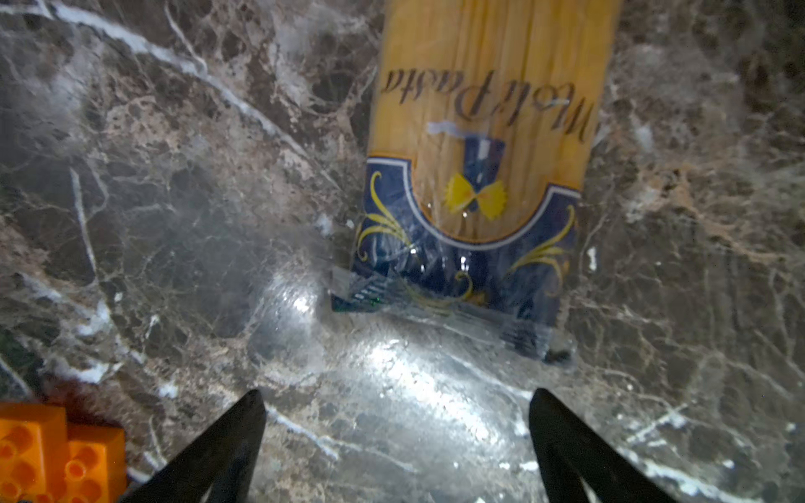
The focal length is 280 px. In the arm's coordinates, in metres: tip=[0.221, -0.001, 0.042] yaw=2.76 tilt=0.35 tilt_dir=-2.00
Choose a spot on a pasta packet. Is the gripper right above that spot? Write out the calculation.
Pasta packet: pixel (490, 79)
Spot straight below the gripper: (394, 355)
Gap right in the picture ≈ 0.027 m
Gap up in the picture ≈ 0.096 m
Picture right, in the arm's axes = (cos(yaw), sin(yaw)) = (cos(2.76), sin(2.76)) = (-0.928, 0.372)
Picture up, in the arm's axes = (-sin(yaw), cos(yaw)) = (-0.372, -0.928)
Move = gap right × picture right + gap up × picture up = 0.027 × (-0.928, 0.372) + 0.096 × (-0.372, -0.928) = (-0.061, -0.079) m
Goal = tip + move = (0.221, -0.001) + (-0.061, -0.079) = (0.160, -0.080) m
Length of the move = √((-0.061)² + (-0.079)²) = 0.100 m
Lined up (within 0.02 m)? 0.100 ≥ 0.02, so no
